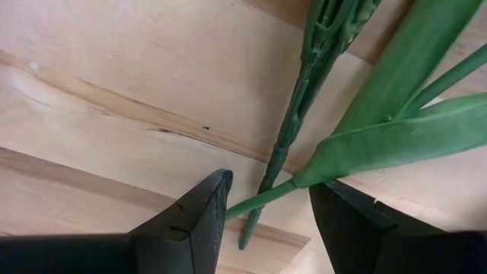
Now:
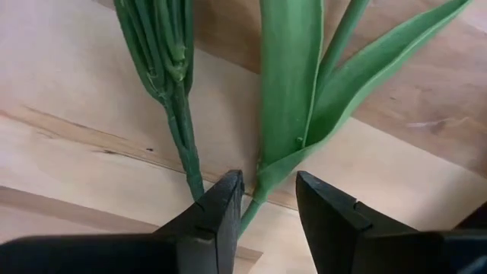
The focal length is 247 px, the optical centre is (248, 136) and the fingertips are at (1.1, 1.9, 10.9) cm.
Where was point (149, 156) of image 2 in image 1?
[205, 135]
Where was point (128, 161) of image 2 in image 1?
[182, 140]
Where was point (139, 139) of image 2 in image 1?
[197, 115]
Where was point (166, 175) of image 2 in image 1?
[220, 155]
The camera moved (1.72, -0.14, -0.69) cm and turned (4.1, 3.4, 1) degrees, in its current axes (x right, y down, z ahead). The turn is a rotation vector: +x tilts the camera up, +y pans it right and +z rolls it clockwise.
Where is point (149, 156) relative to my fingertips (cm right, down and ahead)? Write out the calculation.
In image 1: (205, 135)
Lens distortion: small
Corrected for the turn = (205, 135) rotated by (-4.1, -3.4, -1) degrees = (190, 154)
Disparity in x = 190 - 149 = 41 px
Pixels from centre = 190 - 248 = -58 px
Depth = (focal length * move right - pixels from centre * move ahead) / disparity = (247 * 1.72 - (-58) * (-0.69)) / 41 = (424.84 - 40.02) / 41 = 384.82 / 41 = 9.4 cm
Right of the camera = (x - centre x) * depth / focal length = (149 - 248) * 9.4 / 247 = -3.8 cm
Down from the camera = (y - centre y) * depth / focal length = (156 - 136) * 9.4 / 247 = 0.8 cm
From the fingertips = (right, down, depth) - fingertips = (-3.8, 0.8, 9.4) - (1.1, 1.9, 10.9) = (-4.9, -1.1, -1.5) cm
Between the fingers? maybe
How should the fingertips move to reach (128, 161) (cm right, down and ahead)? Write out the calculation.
In image 1: (182, 140)
Lens distortion: small
Corrected for the turn = (182, 140) rotated by (-4.1, -3.4, -1) degrees = (166, 159)
Disparity in x = 166 - 128 = 38 px
Pixels from centre = 166 - 248 = -82 px
Depth = (focal length * move right - pixels from centre * move ahead) / disparity = (247 * 1.72 - (-82) * (-0.69)) / 38 = (424.84 - 56.58) / 38 = 368.26 / 38 = 9.7 cm
Right of the camera = (x - centre x) * depth / focal length = (128 - 248) * 9.7 / 247 = -4.7 cm
Down from the camera = (y - centre y) * depth / focal length = (161 - 136) * 9.7 / 247 = 1.0 cm
From the fingertips = (right, down, depth) - fingertips = (-4.7, 1.0, 9.7) - (1.1, 1.9, 10.9) = (-5.8, -0.9, -1.2) cm
Between the fingers? no
